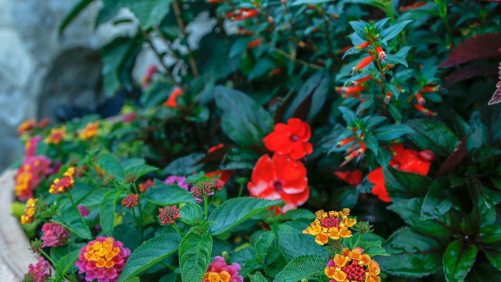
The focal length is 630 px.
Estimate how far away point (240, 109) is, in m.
0.562
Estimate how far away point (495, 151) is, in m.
0.469
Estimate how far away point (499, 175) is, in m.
0.480
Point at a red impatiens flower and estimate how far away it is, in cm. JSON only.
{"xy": [402, 165], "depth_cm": 50.2}
